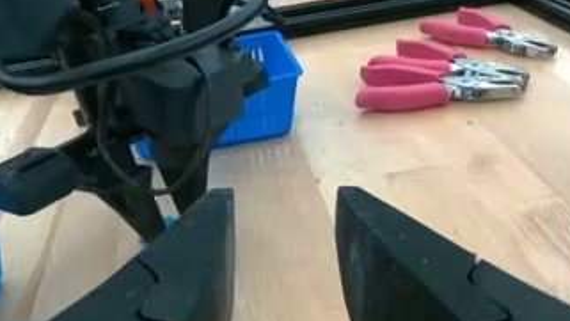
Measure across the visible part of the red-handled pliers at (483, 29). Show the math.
Actual size ≈ 12.0 cm
Endpoints: (426, 20), (547, 40)
Size in pixels = √((547 − 426)² + (40 − 20)²) = 123 px
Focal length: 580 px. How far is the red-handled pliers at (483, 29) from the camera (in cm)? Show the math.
Distance = focal length × actual size ÷ size in pixels = 580 × 12.0 ÷ 123 = 56.6 cm
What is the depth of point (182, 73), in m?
0.277
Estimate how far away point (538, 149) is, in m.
0.400
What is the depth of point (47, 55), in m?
0.239
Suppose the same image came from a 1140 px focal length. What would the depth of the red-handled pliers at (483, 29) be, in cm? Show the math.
Distance = focal length × actual size ÷ size in pixels = 1140 × 12.0 ÷ 123 = 111.2 cm
